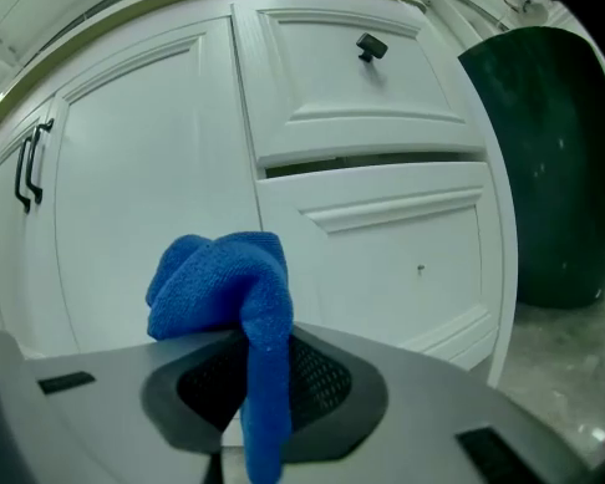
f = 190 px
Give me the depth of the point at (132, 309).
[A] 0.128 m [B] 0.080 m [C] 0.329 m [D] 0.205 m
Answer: [A]
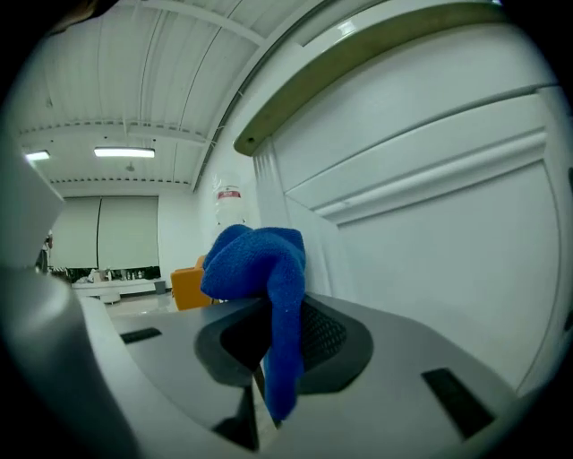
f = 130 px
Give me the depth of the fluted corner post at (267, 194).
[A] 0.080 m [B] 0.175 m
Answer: [B]
